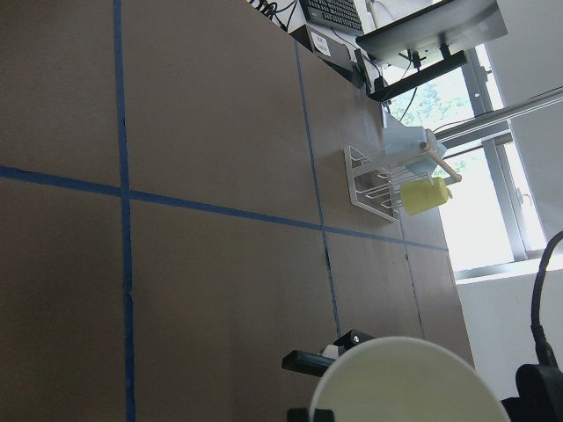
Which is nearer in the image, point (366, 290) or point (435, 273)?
point (366, 290)

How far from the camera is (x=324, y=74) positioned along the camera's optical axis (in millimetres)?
912

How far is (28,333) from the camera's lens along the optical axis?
1.059ft

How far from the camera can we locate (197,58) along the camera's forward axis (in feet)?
1.89

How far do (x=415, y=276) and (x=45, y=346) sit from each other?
0.91 m

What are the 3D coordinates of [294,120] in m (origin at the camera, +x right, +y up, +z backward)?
(0.023, 0.170, -0.753)

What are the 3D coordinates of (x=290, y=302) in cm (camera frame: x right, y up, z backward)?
(1.3, -13.3, -60.6)

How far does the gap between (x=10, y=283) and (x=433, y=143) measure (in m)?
0.81

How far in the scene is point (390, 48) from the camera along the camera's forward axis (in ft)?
3.67

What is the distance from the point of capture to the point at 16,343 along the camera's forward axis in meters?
0.32

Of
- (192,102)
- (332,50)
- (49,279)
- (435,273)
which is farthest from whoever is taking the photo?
(435,273)

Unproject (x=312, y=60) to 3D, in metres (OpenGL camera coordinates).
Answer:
(0.066, 0.331, -0.883)

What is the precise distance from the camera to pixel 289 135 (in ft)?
2.38

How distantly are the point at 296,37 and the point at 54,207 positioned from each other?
80.8 cm

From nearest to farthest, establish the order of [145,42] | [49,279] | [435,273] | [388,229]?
[49,279], [145,42], [388,229], [435,273]

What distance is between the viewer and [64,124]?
15.42 inches

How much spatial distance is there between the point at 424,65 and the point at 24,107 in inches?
49.67

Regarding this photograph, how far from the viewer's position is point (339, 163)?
2.819 feet

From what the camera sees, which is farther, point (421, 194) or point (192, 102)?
point (421, 194)

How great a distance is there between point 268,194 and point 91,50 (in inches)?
11.95

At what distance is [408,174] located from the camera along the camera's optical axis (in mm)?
1027

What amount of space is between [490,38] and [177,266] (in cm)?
122.3
